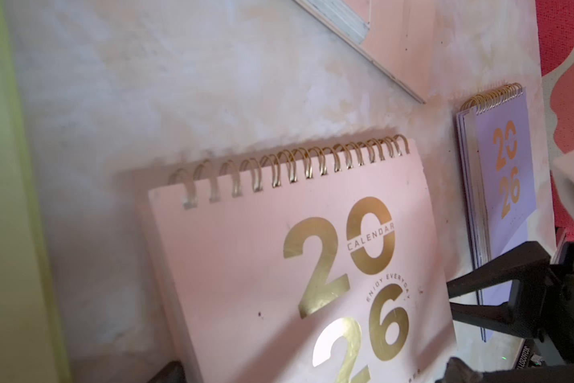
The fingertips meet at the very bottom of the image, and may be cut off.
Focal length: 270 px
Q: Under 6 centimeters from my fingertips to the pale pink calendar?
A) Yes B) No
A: A) Yes
